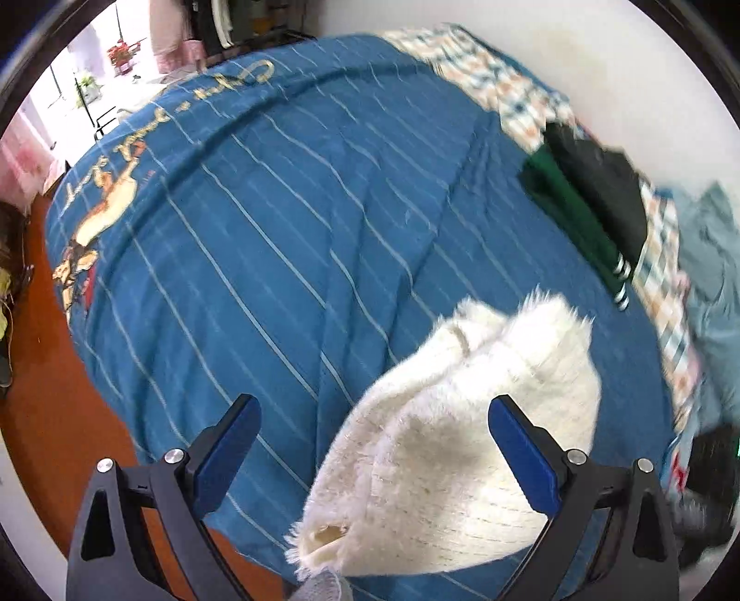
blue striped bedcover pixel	(287, 222)
